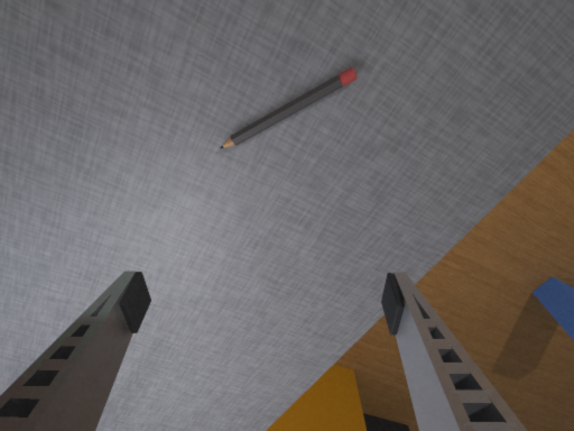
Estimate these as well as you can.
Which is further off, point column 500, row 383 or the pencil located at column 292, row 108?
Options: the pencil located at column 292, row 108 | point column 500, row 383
point column 500, row 383
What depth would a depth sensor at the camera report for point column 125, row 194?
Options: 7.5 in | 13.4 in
13.4 in
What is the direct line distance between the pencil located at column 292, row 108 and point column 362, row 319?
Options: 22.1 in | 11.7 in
11.7 in
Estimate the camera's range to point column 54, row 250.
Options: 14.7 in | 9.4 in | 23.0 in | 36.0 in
14.7 in
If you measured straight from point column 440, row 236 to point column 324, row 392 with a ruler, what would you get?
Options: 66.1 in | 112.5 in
66.1 in
